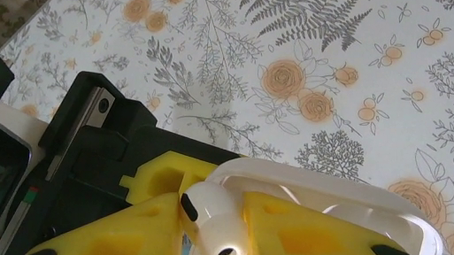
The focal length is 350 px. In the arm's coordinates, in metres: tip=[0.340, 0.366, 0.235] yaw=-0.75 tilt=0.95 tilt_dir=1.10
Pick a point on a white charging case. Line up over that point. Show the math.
White charging case: pixel (338, 207)
Spot straight below the gripper: (212, 210)
Error right in the image ≈ 0.032 m
Error up in the image ≈ 0.000 m
Image right, in the arm's axes = (cos(yaw), sin(yaw)) = (cos(-0.75), sin(-0.75)) = (0.732, -0.682)
Image up, in the arm's axes = (-sin(yaw), cos(yaw)) = (0.682, 0.732)
Move = error right * image right + error up * image up = 0.032 * (0.732, -0.682) + 0.000 * (0.682, 0.732) = (0.023, -0.022) m
Goal = tip + move = (0.340, 0.366) + (0.023, -0.022) = (0.363, 0.344) m
Distance to move = sqrt(0.023^2 + (-0.022)^2) = 0.032 m
Already lined up (within 0.02 m)? 0.032 >= 0.02, so no
